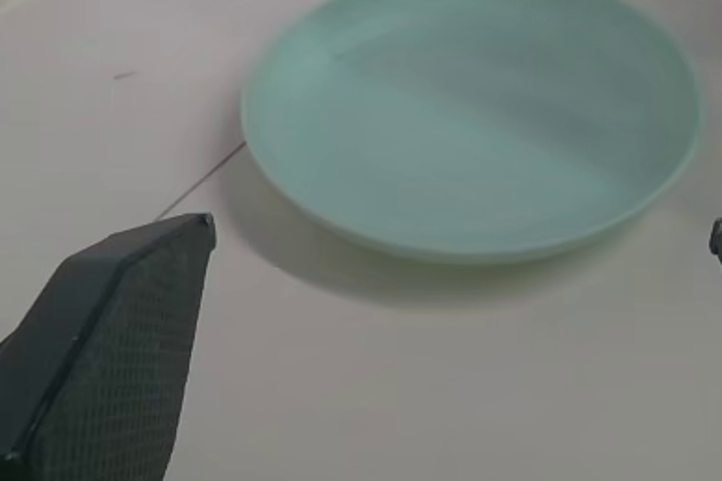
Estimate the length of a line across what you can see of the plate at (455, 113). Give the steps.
Real size ≈ 18.6 cm
Opposite edges: (241, 94), (696, 136)
Size in pixels = √((696 − 241)² + (136 − 94)²) = 457 px
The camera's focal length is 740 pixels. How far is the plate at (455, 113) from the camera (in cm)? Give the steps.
Depth = focal length × real size / size in pixels = 740 × 18.6 / 457 = 30.1 cm
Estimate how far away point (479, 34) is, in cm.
36.9
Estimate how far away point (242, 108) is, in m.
0.305
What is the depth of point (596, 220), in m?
0.271
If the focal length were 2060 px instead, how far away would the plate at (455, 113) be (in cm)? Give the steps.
Depth = focal length × real size / size in pixels = 2060 × 18.6 / 457 = 83.8 cm
